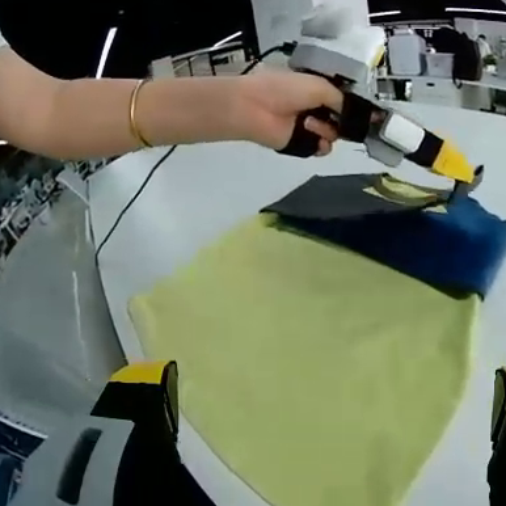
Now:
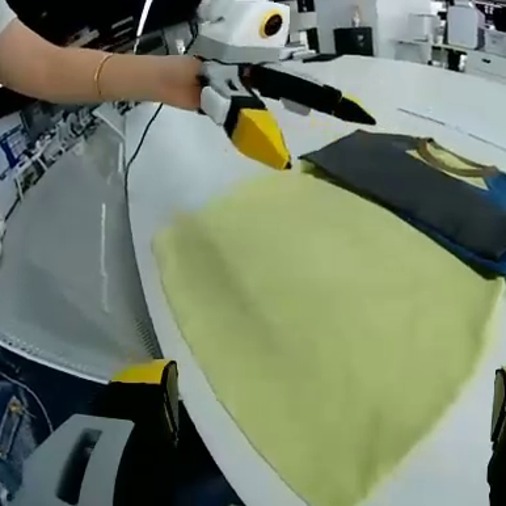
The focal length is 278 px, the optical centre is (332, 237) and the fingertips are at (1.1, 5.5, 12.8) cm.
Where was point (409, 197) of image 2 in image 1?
[372, 234]
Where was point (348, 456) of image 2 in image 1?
[357, 491]
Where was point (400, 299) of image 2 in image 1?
[378, 335]
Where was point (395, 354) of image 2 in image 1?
[381, 389]
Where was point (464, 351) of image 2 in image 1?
[449, 376]
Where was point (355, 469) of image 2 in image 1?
[367, 502]
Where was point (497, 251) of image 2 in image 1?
[465, 270]
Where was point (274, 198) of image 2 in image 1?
[242, 253]
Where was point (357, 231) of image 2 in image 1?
[325, 275]
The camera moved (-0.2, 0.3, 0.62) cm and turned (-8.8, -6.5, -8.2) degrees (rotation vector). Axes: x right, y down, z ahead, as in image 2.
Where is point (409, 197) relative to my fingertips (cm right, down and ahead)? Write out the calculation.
Match in image 1: (372, 234)
Lens distortion: small
Without the rotation = (372, 234) rotated by (8.8, 6.5, 8.2) degrees = (409, 199)
Shift in y = 199 - 197 = 2 px, too small to triangulate
Depth ≈ 32.0 cm
Right of the camera ≈ 9.2 cm
Down from the camera ≈ -4.9 cm
From the fingertips = (right, down, depth) - fingertips = (9.2, -4.9, 32.0) - (1.1, 5.5, 12.8) = (8.1, -10.4, 19.2) cm
Between the fingers? no
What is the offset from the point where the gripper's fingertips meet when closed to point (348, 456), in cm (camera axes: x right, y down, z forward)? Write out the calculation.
Match in image 1: (357, 491)
Lens distortion: too large to triangulate
Depth ≈ 14.2 cm
Right of the camera ≈ 1.1 cm
Down from the camera ≈ 14.5 cm
From the fingertips = (right, down, depth) - fingertips = (1.1, 14.5, 14.2) - (1.1, 5.5, 12.8) = (0.0, 9.0, 1.4) cm
Between the fingers? no
